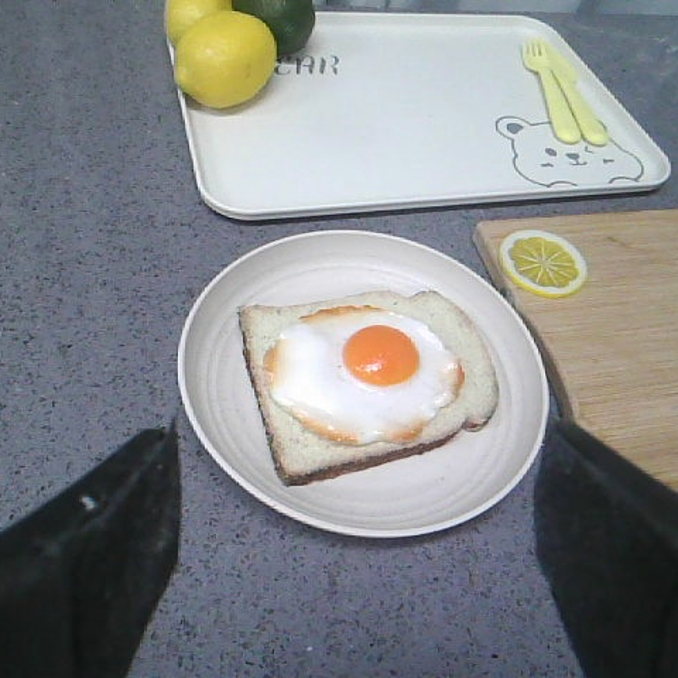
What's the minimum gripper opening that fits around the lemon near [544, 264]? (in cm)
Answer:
6.1 cm
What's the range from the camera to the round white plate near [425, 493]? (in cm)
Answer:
35.0 cm
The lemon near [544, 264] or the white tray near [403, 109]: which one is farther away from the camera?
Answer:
the white tray
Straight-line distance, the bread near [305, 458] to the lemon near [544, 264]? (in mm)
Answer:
221 mm
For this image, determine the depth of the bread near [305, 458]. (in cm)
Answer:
33.7 cm
